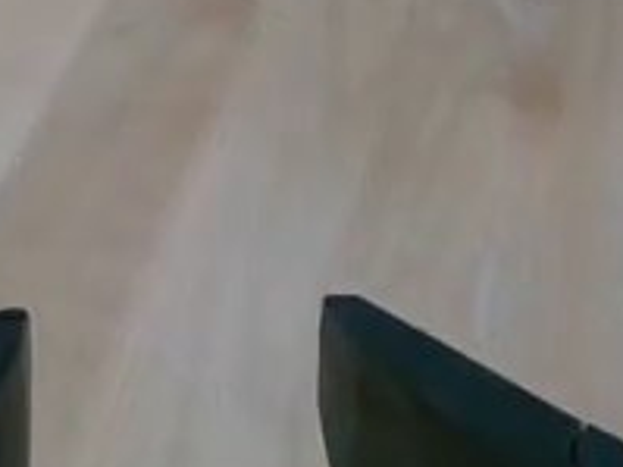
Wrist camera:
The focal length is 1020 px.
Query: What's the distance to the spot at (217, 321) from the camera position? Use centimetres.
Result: 25 centimeters
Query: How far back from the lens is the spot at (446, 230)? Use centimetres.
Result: 27 centimeters
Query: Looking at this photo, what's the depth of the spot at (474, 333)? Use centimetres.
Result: 25 centimeters
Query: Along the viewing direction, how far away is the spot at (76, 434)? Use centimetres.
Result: 23 centimeters
